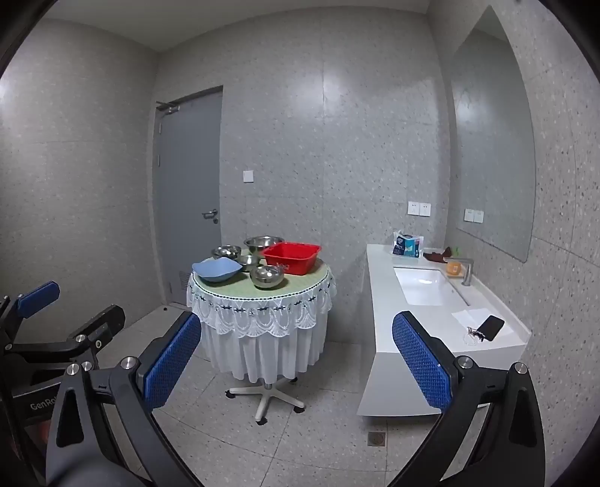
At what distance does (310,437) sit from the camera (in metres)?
0.991

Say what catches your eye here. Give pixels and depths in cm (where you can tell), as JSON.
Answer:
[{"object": "sink", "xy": [428, 286], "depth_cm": 108.2}, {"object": "blue plate", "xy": [217, 270], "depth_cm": 86.1}, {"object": "round table", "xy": [233, 292], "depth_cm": 79.0}, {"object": "red basin", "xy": [293, 257]}, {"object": "phone", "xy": [491, 327]}, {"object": "faucet", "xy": [467, 271], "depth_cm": 94.9}]

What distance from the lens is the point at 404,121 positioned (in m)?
1.252

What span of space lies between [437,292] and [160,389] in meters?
1.228

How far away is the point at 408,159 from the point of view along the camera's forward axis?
52.17 inches

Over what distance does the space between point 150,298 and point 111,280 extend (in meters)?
0.544

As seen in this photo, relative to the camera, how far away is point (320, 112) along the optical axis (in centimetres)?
138.4

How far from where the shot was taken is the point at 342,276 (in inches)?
65.74

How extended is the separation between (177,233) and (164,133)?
1006mm

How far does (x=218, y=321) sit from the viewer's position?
2.500 feet

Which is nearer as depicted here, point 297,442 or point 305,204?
point 297,442

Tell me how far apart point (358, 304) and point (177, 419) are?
1.525 m

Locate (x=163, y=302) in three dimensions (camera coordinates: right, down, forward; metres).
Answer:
(-1.461, 0.583, 2.263)

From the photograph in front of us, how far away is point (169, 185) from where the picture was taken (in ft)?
6.298

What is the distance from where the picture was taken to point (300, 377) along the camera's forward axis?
4.813 feet

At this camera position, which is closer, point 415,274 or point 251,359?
point 251,359

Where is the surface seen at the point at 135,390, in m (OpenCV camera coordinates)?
(-0.053, 0.047, 0.054)

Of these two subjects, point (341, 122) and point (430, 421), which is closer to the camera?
point (430, 421)
